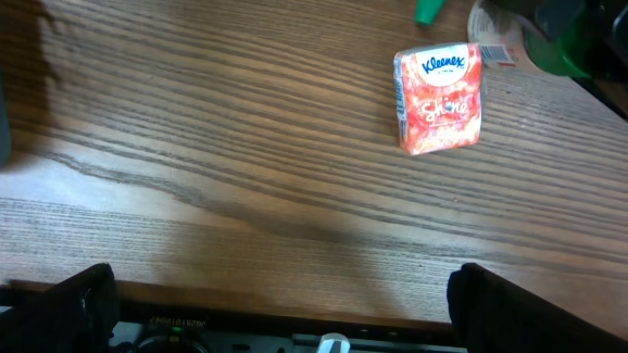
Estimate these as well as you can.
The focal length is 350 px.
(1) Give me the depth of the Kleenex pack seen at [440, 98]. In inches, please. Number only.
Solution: 9.6
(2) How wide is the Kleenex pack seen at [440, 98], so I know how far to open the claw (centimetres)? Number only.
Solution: 5.7
